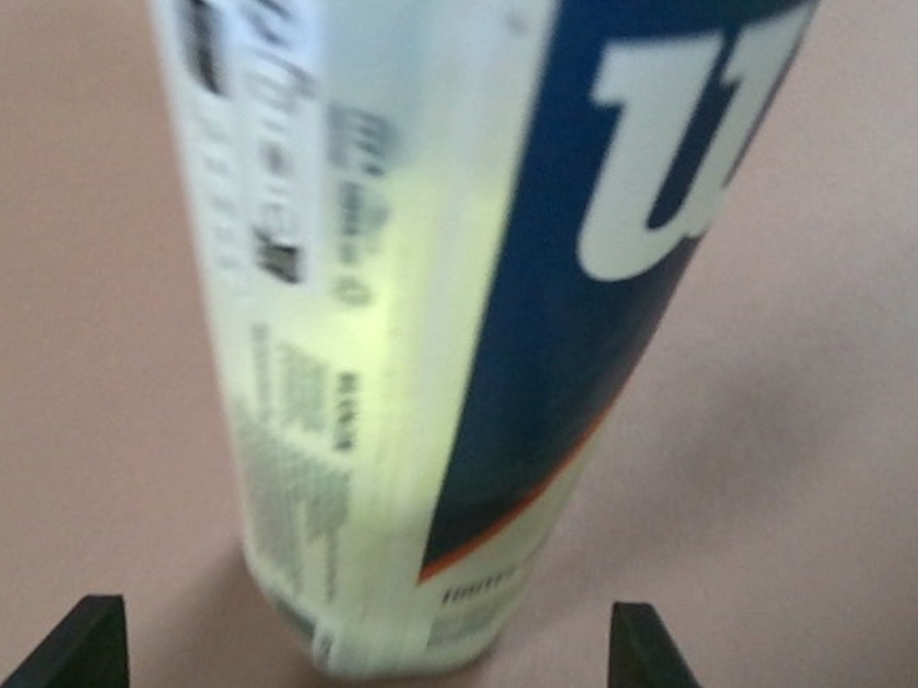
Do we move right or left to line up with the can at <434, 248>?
I'd say right.
